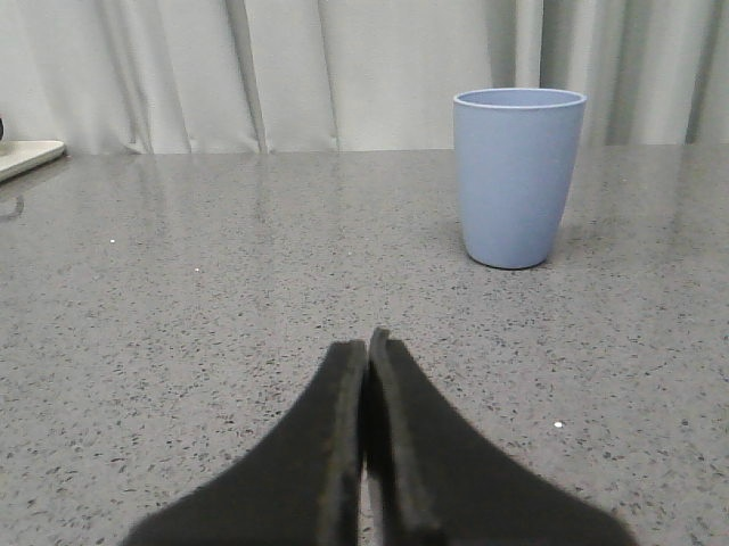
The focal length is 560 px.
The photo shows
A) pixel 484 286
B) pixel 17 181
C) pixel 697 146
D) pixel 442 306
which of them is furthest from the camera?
pixel 697 146

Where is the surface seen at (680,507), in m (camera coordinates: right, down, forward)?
(0.106, 0.088, 0.189)

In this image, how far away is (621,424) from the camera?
0.744 ft

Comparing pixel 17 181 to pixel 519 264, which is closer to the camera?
pixel 519 264

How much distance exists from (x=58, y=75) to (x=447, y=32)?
456 mm

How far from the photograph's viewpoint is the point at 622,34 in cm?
65.8

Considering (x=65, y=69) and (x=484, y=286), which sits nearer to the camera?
(x=484, y=286)

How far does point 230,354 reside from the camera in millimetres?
282

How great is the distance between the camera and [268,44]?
0.62 m

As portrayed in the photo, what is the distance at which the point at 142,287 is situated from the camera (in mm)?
357

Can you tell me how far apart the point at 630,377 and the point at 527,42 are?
1.577ft

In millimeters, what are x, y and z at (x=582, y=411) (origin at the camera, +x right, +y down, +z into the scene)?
(91, 68, 235)

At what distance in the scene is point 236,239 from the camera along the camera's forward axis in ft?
1.41

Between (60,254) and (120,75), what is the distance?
339mm

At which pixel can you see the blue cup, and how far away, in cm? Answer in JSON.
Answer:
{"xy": [518, 175], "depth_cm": 32.7}

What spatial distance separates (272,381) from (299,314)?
0.205 feet

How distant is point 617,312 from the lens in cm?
30.9

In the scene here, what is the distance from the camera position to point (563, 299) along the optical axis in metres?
0.32
